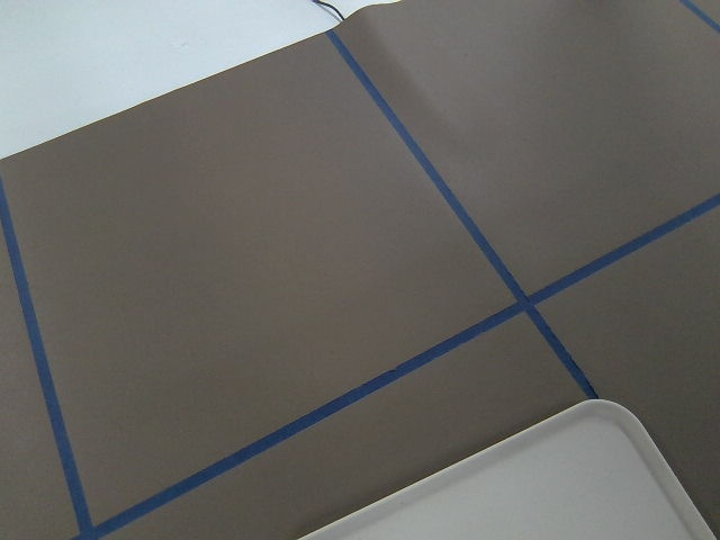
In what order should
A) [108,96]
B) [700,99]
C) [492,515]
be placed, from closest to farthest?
1. [492,515]
2. [700,99]
3. [108,96]

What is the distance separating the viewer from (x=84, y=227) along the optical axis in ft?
1.688

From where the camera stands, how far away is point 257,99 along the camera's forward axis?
22.72 inches

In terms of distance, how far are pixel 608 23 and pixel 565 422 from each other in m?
0.473

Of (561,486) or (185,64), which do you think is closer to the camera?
(561,486)

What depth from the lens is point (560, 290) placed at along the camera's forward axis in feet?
1.541

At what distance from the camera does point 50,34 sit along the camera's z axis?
788mm

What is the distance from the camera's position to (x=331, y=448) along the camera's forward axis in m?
0.418

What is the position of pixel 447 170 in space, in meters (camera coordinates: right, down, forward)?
(0.087, -0.104, 0.529)

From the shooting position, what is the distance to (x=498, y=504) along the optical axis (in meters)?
0.395

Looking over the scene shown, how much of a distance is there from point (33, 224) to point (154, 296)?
157 mm

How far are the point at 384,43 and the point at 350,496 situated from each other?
48.5cm

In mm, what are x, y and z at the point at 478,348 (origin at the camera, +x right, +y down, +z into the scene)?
(101, 64, 449)

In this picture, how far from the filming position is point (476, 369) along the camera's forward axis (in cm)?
44.2

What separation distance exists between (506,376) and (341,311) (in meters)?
0.152

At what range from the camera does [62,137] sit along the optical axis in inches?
22.17

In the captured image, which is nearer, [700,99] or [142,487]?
[142,487]

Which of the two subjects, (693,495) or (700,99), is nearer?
(693,495)

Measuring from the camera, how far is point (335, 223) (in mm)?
507

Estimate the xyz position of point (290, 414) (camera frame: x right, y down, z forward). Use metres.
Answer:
(-0.057, 0.116, 0.431)

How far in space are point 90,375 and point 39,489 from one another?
0.095m

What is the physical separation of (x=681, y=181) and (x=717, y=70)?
0.547 ft

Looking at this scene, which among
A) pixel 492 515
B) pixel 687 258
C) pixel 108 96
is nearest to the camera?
pixel 492 515
